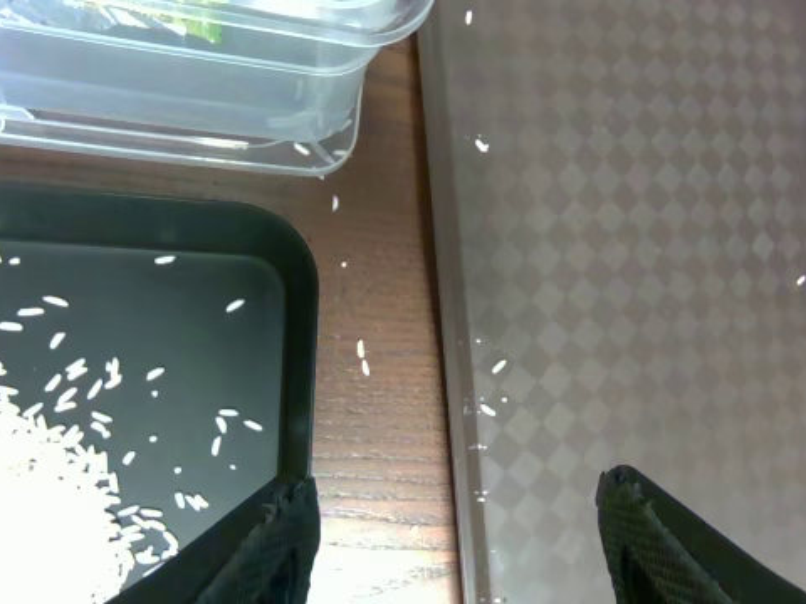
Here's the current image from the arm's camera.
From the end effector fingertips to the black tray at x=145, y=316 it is 14.9 cm.
